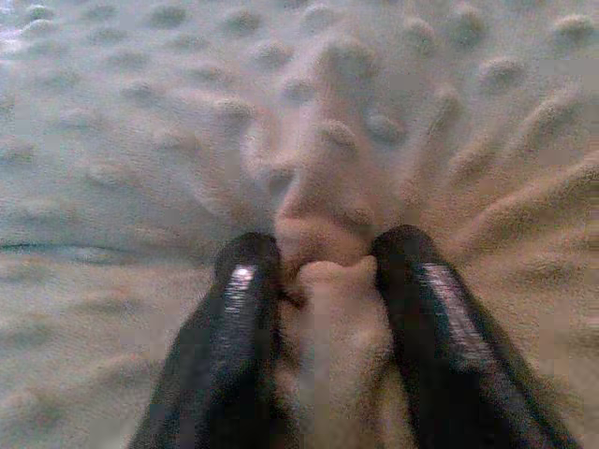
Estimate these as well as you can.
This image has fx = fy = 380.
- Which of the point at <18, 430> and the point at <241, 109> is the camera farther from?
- the point at <241, 109>
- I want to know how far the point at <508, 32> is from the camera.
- 0.108 m
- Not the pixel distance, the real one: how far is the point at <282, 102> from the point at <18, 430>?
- 0.094 m
